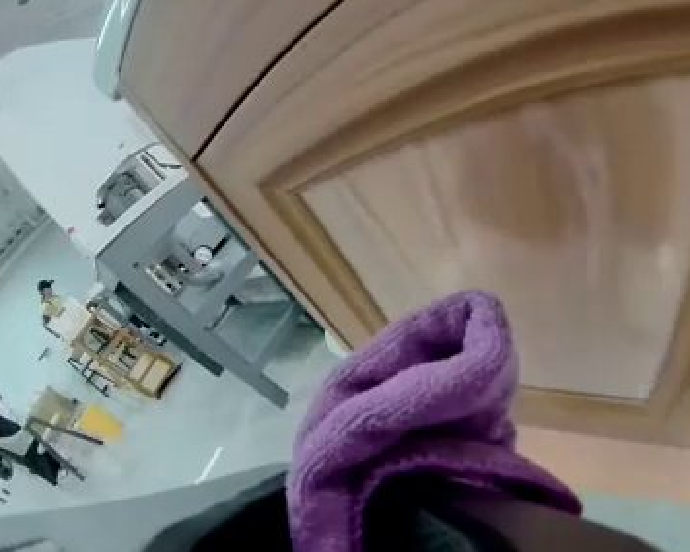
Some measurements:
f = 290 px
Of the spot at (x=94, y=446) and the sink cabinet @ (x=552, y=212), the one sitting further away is the spot at (x=94, y=446).
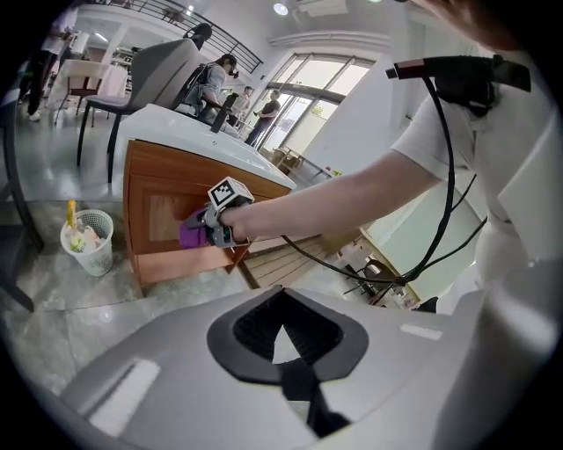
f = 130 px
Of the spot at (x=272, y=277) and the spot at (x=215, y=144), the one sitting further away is the spot at (x=272, y=277).
